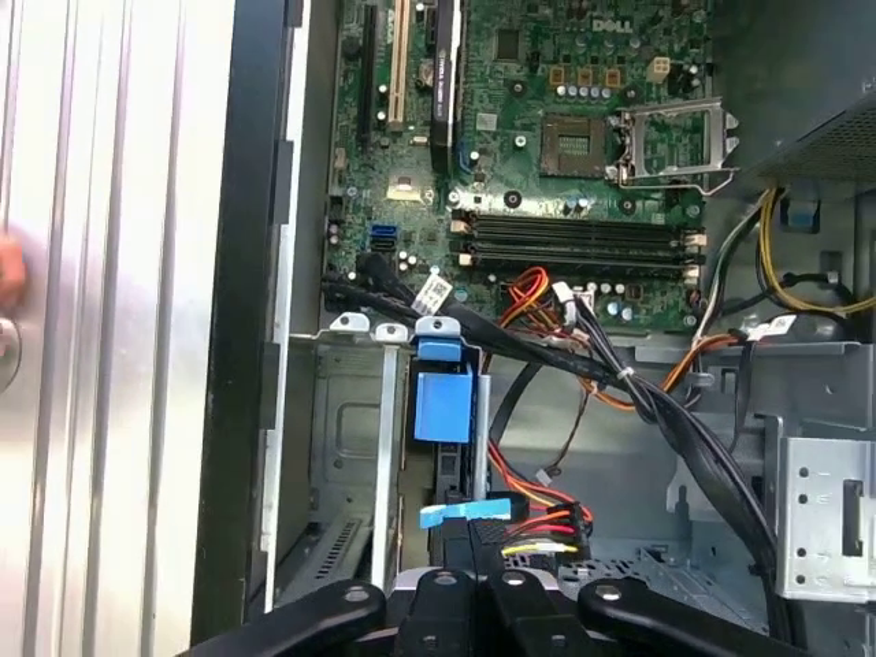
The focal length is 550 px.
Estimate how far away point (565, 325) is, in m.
0.29
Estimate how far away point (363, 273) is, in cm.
32.6
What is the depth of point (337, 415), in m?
0.36
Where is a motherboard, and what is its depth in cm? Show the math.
Location: (500, 151)
Edge pixels: (334, 142), (709, 169)
Span in the image = √((709 − 334)² + (169 − 142)²) = 376 px
Real span ≈ 23.9 cm
Distance = focal length × real span / span in the image = 550 × 23.9 / 376 = 35.0 cm
